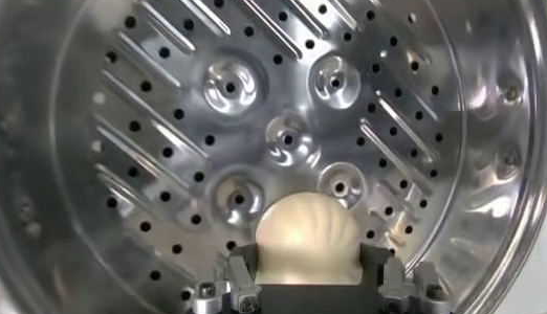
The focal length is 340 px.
If I'm looking through this camera, how far away is the spot at pixel (x=478, y=58)?
A. 8.7 in
B. 5.3 in
A
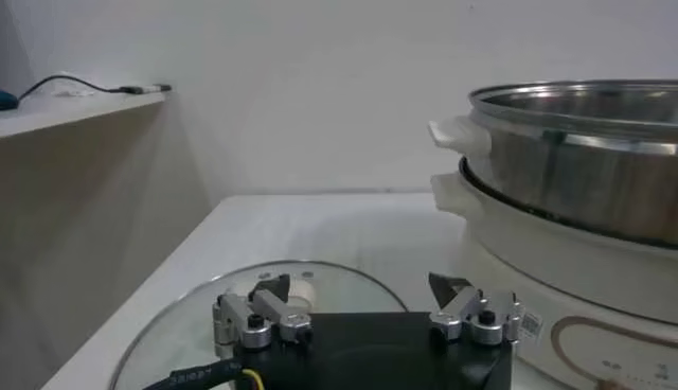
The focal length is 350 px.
If I'm looking through this camera, how far away is the spot at pixel (x=344, y=182)?
A. 59.9 in
B. 27.3 in
B
